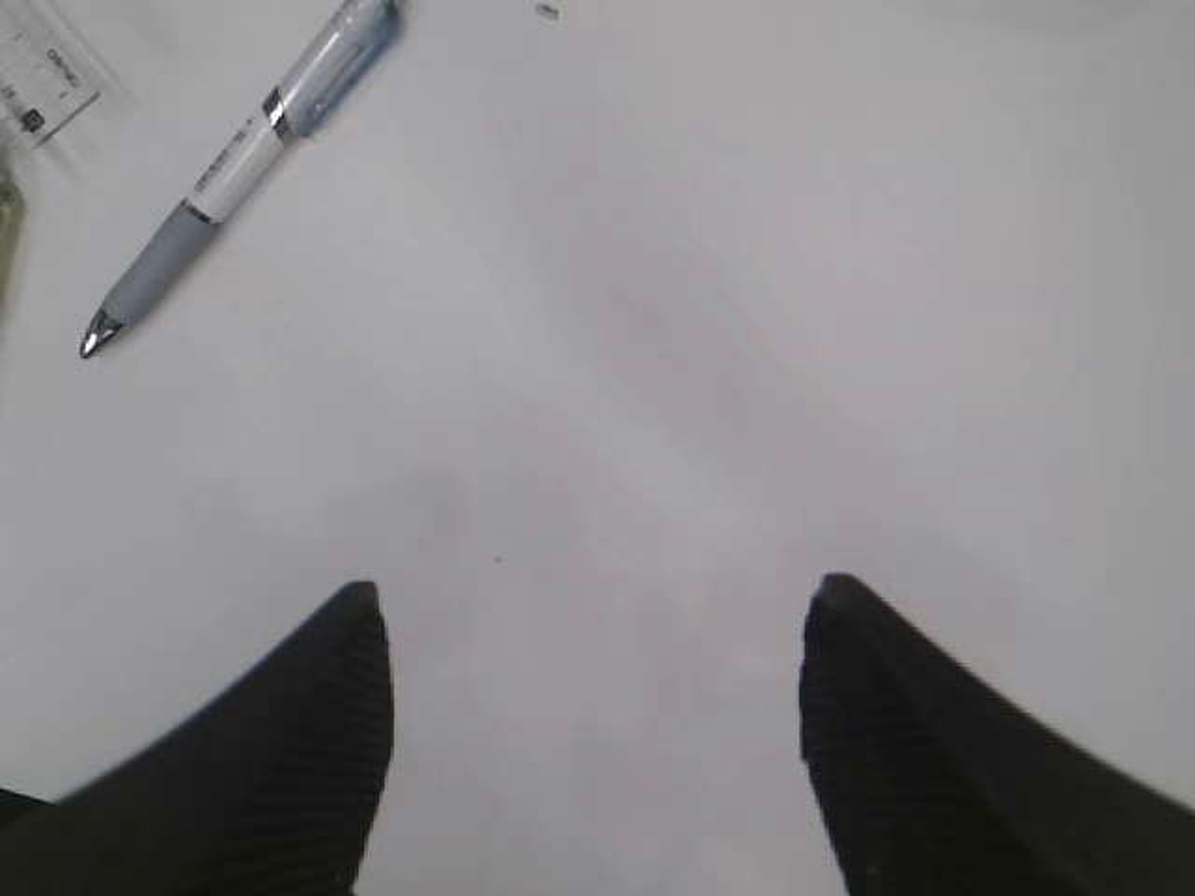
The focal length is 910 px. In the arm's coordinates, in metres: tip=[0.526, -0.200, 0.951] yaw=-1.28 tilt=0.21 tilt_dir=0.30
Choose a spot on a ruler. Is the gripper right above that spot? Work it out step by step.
Ruler: pixel (47, 84)
Spot straight below the gripper: (583, 385)
Offset right in the picture ≈ -0.151 m
Offset up in the picture ≈ 0.086 m
Picture right, in the arm's axes = (cos(yaw), sin(yaw)) = (cos(-1.28), sin(-1.28)) = (0.287, -0.958)
Picture up, in the arm's axes = (-sin(yaw), cos(yaw)) = (0.958, 0.287)
Move = offset right * picture right + offset up * picture up = -0.151 * (0.287, -0.958) + 0.086 * (0.958, 0.287) = (0.039, 0.169) m
Goal = tip + move = (0.526, -0.200) + (0.039, 0.169) = (0.565, -0.031) m
Length of the move = sqrt(0.039^2 + 0.169^2) = 0.173 m
Lined up (within 0.02 m)? 0.173 >= 0.02, so no
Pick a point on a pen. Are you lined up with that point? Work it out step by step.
Pen: pixel (363, 27)
Spot straight below the gripper: (583, 385)
Offset right in the picture ≈ -0.061 m
Offset up in the picture ≈ 0.101 m
Picture right, in the arm's axes = (cos(yaw), sin(yaw)) = (cos(-1.28), sin(-1.28)) = (0.287, -0.958)
Picture up, in the arm's axes = (-sin(yaw), cos(yaw)) = (0.958, 0.287)
Move = offset right * picture right + offset up * picture up = -0.061 * (0.287, -0.958) + 0.101 * (0.958, 0.287) = (0.079, 0.087) m
Goal = tip + move = (0.526, -0.200) + (0.079, 0.087) = (0.605, -0.113) m
Length of the move = sqrt(0.079^2 + 0.087^2) = 0.118 m
Lined up (within 0.02 m)? 0.118 >= 0.02, so no
